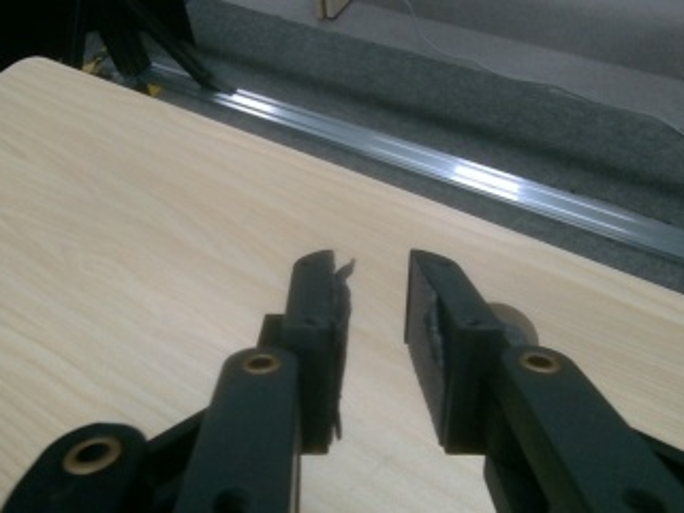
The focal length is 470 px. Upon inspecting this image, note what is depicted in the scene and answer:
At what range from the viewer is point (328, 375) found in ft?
0.250

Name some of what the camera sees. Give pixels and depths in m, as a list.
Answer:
- silvery rail (473,178): 1.151 m

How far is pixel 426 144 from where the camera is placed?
1251mm

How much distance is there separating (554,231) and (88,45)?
1.435 m

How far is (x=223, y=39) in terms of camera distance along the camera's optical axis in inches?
60.52

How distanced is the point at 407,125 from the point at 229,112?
505 mm

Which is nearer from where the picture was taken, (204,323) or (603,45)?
(204,323)

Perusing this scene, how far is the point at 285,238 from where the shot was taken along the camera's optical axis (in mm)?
344

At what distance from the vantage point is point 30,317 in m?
0.315

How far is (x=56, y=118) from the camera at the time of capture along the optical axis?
16.80 inches

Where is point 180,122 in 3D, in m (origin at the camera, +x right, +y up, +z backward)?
(-0.147, 0.122, -0.417)

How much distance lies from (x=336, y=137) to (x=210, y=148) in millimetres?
879

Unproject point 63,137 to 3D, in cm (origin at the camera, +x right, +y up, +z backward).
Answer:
(-25.4, 10.8, -41.2)

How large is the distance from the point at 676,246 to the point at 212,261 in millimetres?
1077

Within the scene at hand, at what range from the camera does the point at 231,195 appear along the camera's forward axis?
1.207 feet

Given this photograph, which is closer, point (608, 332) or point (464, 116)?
point (608, 332)

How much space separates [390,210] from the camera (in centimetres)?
35.5
